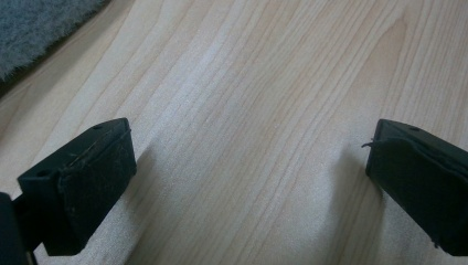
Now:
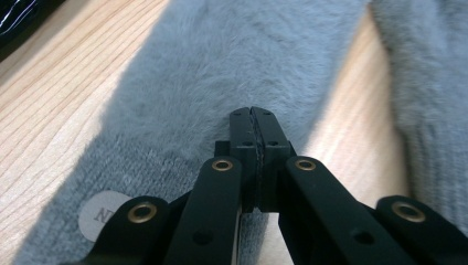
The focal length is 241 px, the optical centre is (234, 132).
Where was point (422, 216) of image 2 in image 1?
on the gripper
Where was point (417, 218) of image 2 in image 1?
on the gripper
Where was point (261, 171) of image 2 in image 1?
moved
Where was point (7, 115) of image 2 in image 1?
out of view
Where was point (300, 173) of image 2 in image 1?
on the gripper
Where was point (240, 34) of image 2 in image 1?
out of view
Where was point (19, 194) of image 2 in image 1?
out of view
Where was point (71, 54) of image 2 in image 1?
out of view
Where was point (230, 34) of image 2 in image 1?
out of view
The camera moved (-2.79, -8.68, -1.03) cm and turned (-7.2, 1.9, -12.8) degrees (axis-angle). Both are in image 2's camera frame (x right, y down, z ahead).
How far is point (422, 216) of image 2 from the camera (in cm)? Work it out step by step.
In image 1: it moves with the camera, so can't triangulate
Estimated depth: about 5.7 cm
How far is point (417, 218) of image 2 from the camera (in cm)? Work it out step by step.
In image 1: it moves with the camera, so can't triangulate
Estimated depth: about 5.7 cm
